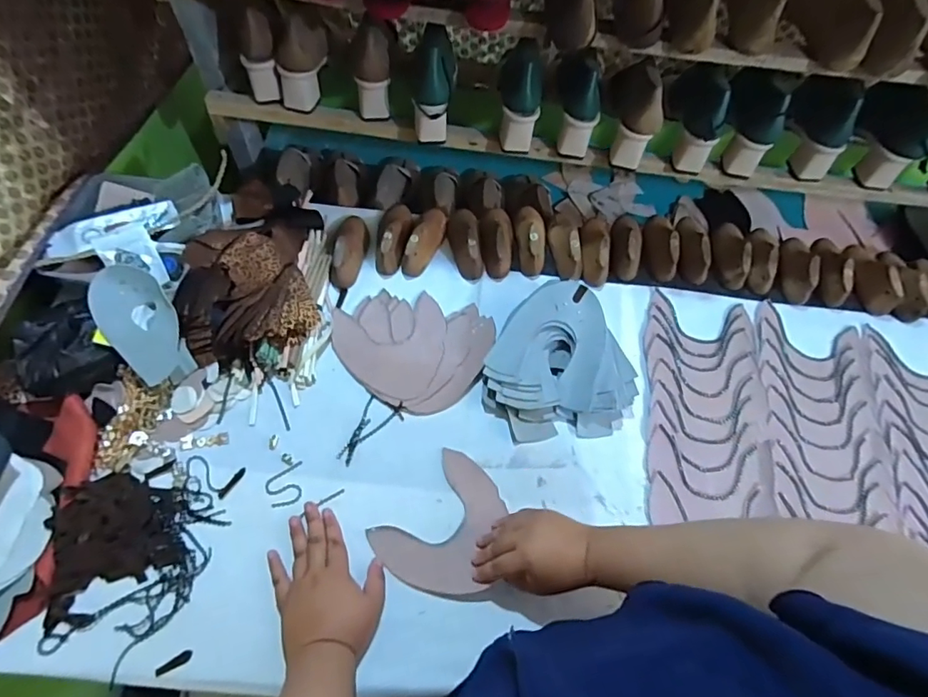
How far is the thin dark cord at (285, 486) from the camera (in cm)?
64.3
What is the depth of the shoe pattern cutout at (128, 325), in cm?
66.1
